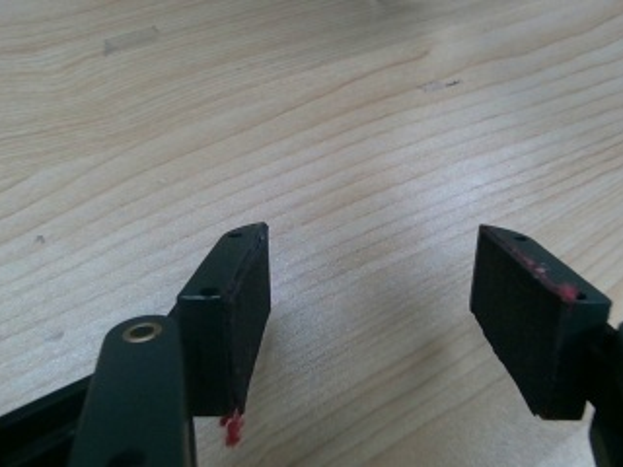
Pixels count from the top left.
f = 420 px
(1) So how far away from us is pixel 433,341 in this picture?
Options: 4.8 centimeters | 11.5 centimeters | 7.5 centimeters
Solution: 11.5 centimeters
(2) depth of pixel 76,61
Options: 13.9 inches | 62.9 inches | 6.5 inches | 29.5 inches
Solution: 6.5 inches
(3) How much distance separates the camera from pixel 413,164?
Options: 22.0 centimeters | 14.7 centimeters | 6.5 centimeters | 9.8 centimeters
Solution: 14.7 centimeters
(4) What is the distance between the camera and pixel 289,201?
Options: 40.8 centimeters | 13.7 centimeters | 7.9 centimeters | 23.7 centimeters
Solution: 13.7 centimeters
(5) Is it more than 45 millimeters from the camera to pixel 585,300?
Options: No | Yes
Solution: Yes
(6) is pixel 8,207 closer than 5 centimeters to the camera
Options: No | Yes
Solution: No
